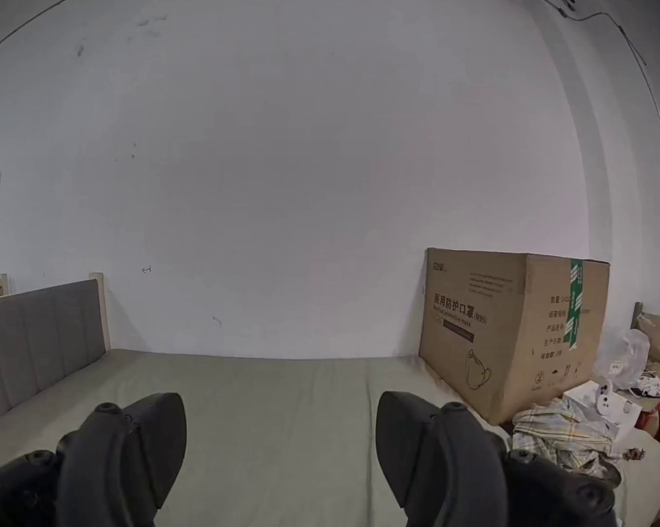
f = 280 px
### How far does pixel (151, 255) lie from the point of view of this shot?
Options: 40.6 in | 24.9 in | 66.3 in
40.6 in

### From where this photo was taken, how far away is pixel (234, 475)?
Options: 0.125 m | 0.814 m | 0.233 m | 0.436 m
0.436 m

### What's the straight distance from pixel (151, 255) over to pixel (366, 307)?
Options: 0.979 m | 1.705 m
0.979 m

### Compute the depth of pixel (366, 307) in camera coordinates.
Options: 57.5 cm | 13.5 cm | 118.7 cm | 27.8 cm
118.7 cm

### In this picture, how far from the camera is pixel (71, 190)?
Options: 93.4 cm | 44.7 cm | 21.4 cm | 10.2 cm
93.4 cm

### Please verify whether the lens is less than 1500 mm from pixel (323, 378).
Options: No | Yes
Yes

